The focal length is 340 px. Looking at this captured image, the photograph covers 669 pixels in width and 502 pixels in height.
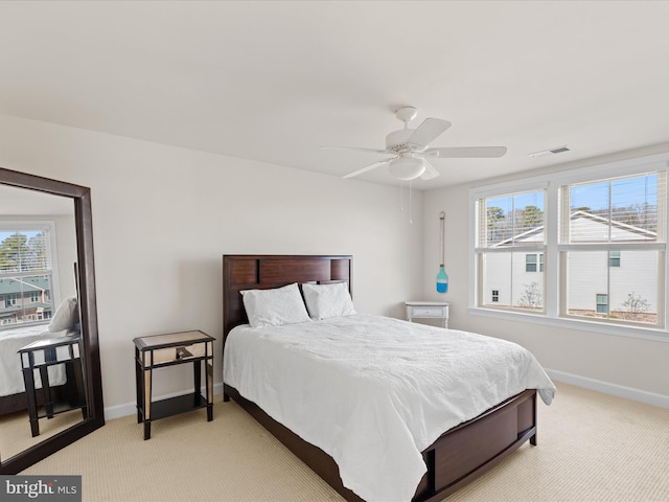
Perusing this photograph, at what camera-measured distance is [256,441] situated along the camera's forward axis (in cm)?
273

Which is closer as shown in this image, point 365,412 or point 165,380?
point 365,412

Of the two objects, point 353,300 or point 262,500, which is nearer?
point 262,500

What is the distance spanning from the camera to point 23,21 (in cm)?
160

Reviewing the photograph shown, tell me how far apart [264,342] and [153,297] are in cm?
129

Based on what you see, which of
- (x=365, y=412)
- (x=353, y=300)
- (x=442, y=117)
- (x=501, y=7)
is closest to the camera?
(x=501, y=7)

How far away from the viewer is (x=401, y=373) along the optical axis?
203 centimetres

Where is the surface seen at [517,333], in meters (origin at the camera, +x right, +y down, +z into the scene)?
(2.38, 1.07, 4.46)

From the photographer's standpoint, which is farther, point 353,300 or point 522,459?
point 353,300

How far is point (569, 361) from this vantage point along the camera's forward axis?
398 cm

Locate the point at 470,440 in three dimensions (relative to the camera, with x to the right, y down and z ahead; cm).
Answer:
(85, 118, 214)

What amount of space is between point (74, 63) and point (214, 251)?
2.05 metres

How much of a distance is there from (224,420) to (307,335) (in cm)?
110

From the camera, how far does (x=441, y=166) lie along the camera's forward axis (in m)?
4.16

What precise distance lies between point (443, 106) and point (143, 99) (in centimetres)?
214

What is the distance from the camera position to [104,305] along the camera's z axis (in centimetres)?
306

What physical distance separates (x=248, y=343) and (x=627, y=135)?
3.91 m

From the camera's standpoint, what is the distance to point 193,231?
3.55 meters

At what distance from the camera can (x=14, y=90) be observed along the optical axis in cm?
225

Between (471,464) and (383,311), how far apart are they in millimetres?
3018

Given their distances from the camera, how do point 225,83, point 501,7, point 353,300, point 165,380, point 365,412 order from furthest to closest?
point 353,300
point 165,380
point 225,83
point 365,412
point 501,7

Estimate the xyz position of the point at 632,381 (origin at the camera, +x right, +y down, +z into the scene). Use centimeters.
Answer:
(306, 133, 352)

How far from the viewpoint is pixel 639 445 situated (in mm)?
2652
